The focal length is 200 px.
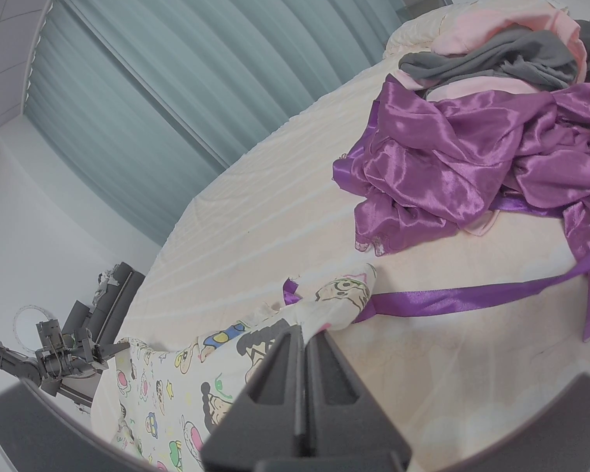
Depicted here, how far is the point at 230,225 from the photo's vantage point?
1.608 feet

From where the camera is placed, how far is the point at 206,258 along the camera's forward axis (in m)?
0.464

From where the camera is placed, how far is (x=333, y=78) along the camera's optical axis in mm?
1001

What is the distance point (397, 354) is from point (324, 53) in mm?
1388

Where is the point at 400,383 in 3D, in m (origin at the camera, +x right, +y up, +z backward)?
(0.070, -0.099, -0.108)

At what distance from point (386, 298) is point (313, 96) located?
1.315 m

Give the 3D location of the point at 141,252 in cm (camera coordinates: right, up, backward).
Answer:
(-186.6, -22.1, -210.3)

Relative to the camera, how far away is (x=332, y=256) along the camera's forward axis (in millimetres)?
218

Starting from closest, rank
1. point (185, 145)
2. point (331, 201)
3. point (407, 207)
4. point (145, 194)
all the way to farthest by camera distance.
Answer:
point (407, 207)
point (331, 201)
point (185, 145)
point (145, 194)

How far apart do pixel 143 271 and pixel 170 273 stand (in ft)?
6.671

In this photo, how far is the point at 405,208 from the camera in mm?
157

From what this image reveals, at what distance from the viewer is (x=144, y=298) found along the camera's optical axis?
0.683 metres

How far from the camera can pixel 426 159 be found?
138 millimetres

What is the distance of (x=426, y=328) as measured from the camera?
0.397 ft

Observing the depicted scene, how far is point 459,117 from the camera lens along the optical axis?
0.341ft

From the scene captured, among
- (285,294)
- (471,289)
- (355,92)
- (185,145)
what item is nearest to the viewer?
(471,289)

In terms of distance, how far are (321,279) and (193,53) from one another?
1521mm

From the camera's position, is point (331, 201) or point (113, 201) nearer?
point (331, 201)

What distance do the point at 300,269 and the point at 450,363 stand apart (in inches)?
6.82

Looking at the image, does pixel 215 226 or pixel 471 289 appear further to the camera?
pixel 215 226

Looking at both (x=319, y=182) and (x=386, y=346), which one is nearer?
(x=386, y=346)

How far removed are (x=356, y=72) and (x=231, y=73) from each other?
78.3 centimetres

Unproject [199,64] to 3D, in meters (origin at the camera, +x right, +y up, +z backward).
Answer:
(-0.620, 1.082, -0.947)
